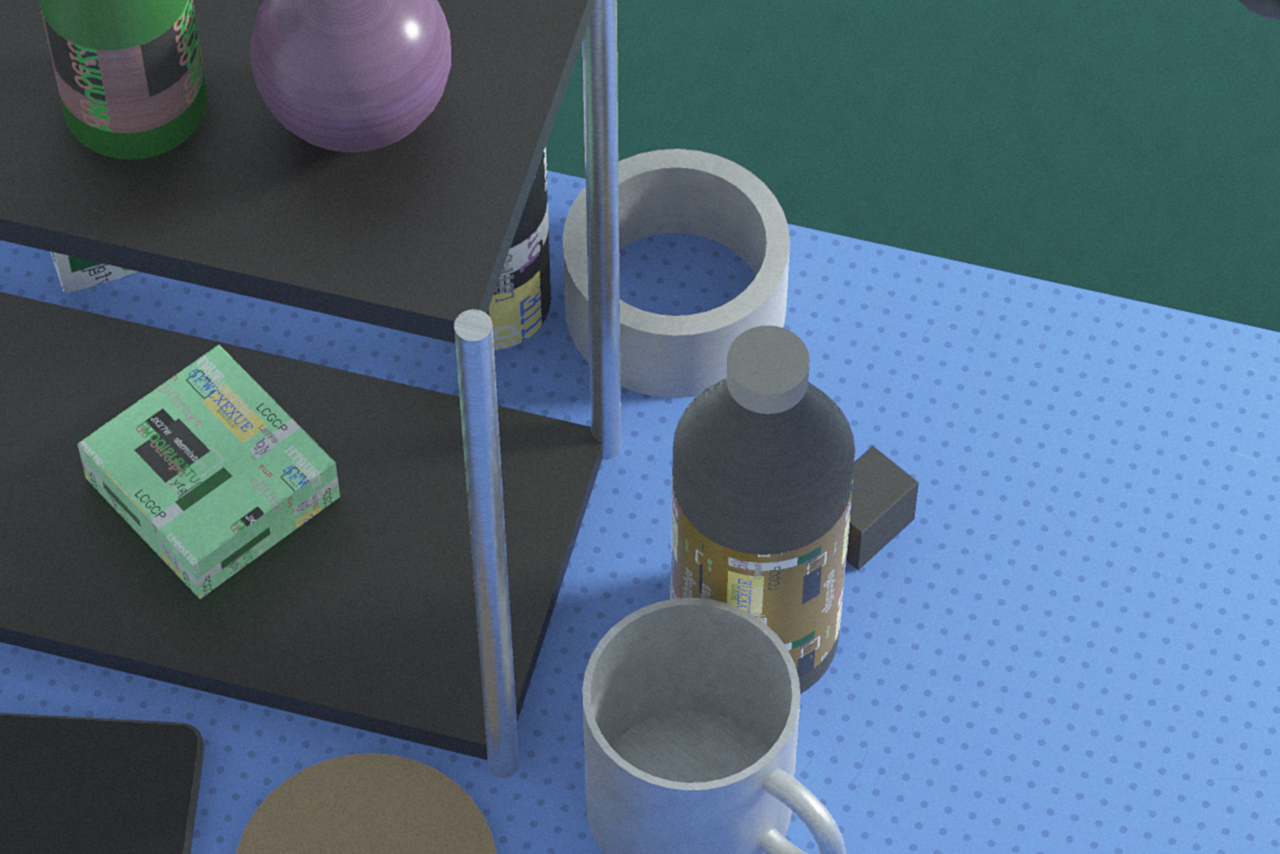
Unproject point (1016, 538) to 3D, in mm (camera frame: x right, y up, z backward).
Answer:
(156, -46, -1558)

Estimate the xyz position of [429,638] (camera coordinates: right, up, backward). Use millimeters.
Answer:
(-85, -85, -1518)

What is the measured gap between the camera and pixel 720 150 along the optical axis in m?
2.19

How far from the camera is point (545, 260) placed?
5.175 feet

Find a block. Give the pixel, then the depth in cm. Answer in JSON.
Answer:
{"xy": [878, 505], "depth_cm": 153.1}

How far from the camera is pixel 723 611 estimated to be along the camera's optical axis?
1438 millimetres

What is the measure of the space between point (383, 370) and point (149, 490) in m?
0.13

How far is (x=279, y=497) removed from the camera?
1520 millimetres

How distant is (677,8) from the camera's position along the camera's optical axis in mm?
2094

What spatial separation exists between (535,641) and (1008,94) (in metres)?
0.67

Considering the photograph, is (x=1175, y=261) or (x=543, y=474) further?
(x=1175, y=261)

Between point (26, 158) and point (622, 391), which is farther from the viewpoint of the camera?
point (622, 391)

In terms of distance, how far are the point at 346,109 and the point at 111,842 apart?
1.245ft

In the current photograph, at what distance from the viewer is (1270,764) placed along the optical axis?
4.930ft

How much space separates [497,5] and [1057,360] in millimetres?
393

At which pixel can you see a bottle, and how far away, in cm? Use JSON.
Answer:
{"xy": [766, 497], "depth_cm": 139.2}

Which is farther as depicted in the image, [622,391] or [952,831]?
[622,391]

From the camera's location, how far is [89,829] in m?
1.48

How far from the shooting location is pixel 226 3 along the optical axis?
1.31m
